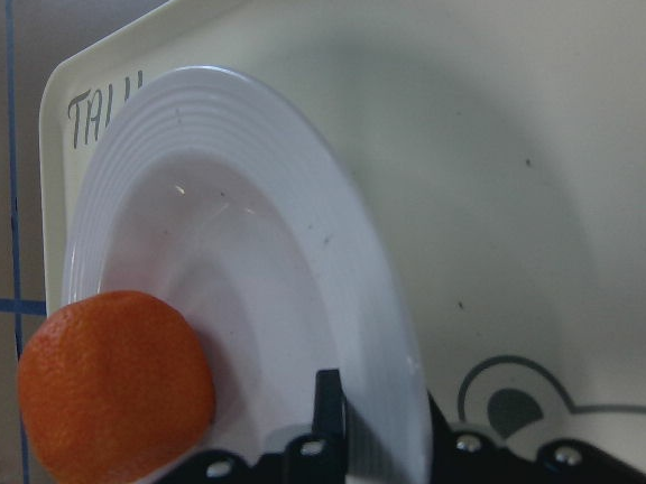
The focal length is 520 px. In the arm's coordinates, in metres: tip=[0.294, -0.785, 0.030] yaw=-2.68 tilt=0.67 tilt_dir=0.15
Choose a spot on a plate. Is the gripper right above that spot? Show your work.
Plate: at (218, 206)
Going straight down, the gripper lands at: (369, 402)
Gap right in the picture ≈ -0.063 m
Gap up in the picture ≈ 0.065 m
Picture right, in the arm's axes = (cos(yaw), sin(yaw)) = (cos(-2.68), sin(-2.68)) = (-0.895, -0.445)
Picture up, in the arm's axes = (-sin(yaw), cos(yaw)) = (0.445, -0.895)
Move = gap right · picture right + gap up · picture up = -0.063 · (-0.895, -0.445) + 0.065 · (0.445, -0.895) = (0.085, -0.030) m
Target = tip + move = (0.294, -0.785) + (0.085, -0.030) = (0.379, -0.815) m
Distance to move = √(0.085² + (-0.030)²) = 0.090 m
Lined up (within 0.02 m)? 0.090 ≥ 0.02, so no
